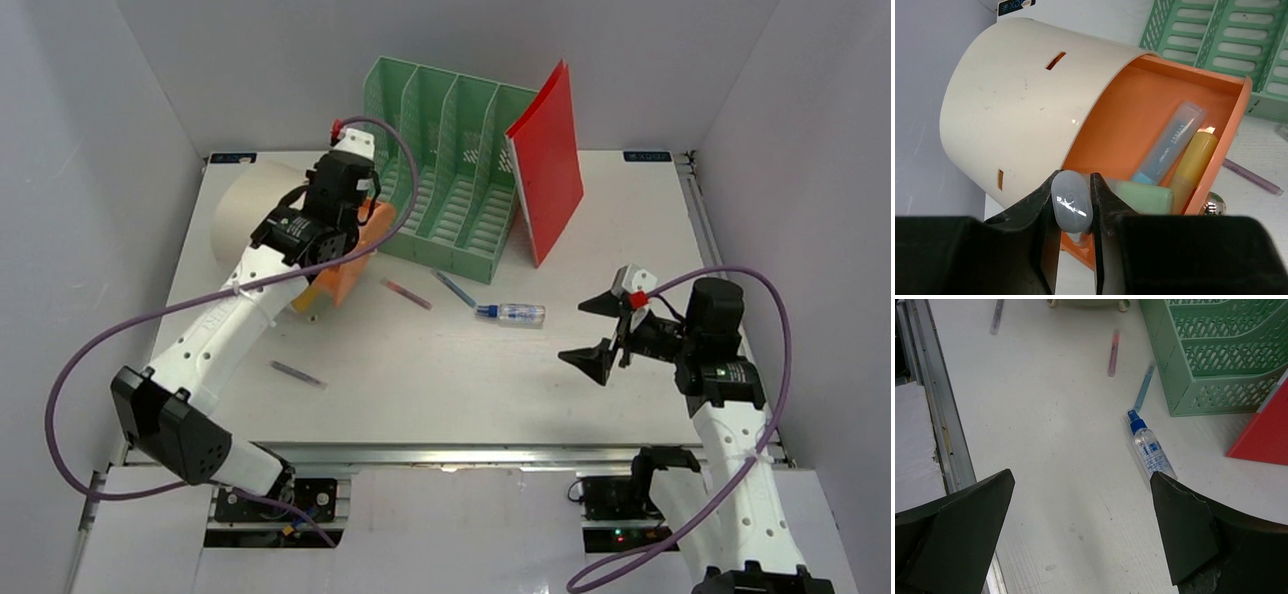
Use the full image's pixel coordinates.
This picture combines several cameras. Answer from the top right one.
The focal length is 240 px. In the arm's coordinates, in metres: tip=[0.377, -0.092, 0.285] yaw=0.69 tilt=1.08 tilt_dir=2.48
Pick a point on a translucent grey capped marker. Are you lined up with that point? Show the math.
Translucent grey capped marker: pixel (1070, 204)
Where the gripper would land, going straight down: (1148, 183)
Gap right in the image ≈ 0.016 m (measured in the arm's xy plane; from this camera angle, the point appears left of the landing spot)
Gap up in the image ≈ -0.013 m
Image right, in the arm's axes = (cos(yaw), sin(yaw)) = (cos(0.69), sin(0.69)) = (0.771, 0.637)
Image up, in the arm's axes = (-sin(yaw), cos(yaw)) = (-0.637, 0.771)
Move = gap right × image right + gap up × image up = 0.016 × (0.771, 0.637) + (-0.013) × (-0.637, 0.771) = (0.021, 0.000) m
Goal = tip + move = (0.377, -0.092) + (0.021, 0.000) = (0.398, -0.092) m
Distance to move = √(0.021² + 0.000²) = 0.021 m
Lined up (within 0.02 m)? 0.021 ≥ 0.02, so no
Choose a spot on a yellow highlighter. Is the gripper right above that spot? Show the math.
Yellow highlighter: pixel (1196, 157)
Where the gripper would land, going straight down: (1148, 183)
Gap right in the image ≈ 0.069 m
Gap up in the image ≈ 0.017 m
Image right, in the arm's axes = (cos(yaw), sin(yaw)) = (cos(0.69), sin(0.69)) = (0.771, 0.637)
Image up, in the arm's axes = (-sin(yaw), cos(yaw)) = (-0.637, 0.771)
Move = gap right × image right + gap up × image up = 0.069 × (0.771, 0.637) + 0.017 × (-0.637, 0.771) = (0.042, 0.057) m
Goal = tip + move = (0.377, -0.092) + (0.042, 0.057) = (0.419, -0.035) m
Distance to move = √(0.042² + 0.057²) = 0.071 m
Lined up (within 0.02 m)? 0.071 ≥ 0.02, so no
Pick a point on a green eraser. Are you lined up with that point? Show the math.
Green eraser: pixel (1144, 195)
Where the gripper would land, going straight down: (1148, 183)
Gap right in the image ≈ 0.031 m
Gap up in the image ≈ -0.013 m
Image right, in the arm's axes = (cos(yaw), sin(yaw)) = (cos(0.69), sin(0.69)) = (0.771, 0.637)
Image up, in the arm's axes = (-sin(yaw), cos(yaw)) = (-0.637, 0.771)
Move = gap right × image right + gap up × image up = 0.031 × (0.771, 0.637) + (-0.013) × (-0.637, 0.771) = (0.032, 0.010) m
Goal = tip + move = (0.377, -0.092) + (0.032, 0.010) = (0.409, -0.082) m
Distance to move = √(0.032² + 0.010²) = 0.034 m
Lined up (within 0.02 m)? 0.034 ≥ 0.02, so no
